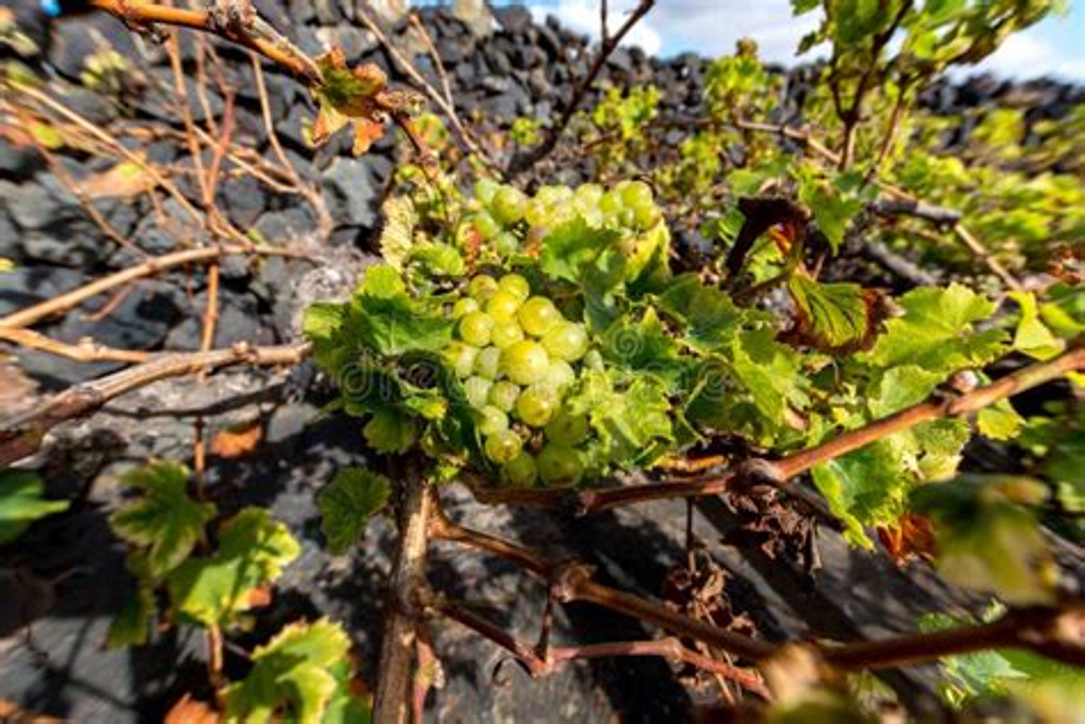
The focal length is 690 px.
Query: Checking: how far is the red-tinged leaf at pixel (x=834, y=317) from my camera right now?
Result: 0.483 metres or so.
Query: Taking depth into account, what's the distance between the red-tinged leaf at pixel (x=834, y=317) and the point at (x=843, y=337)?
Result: Somewhere around 0.019 metres.
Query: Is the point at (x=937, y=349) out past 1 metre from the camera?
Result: No
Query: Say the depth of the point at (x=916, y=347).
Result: Looks like 0.534 metres.
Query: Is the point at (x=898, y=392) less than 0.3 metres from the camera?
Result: No
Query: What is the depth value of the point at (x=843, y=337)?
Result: Looks like 0.491 metres.
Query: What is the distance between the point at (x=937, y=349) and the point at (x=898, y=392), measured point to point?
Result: Close to 0.057 metres.
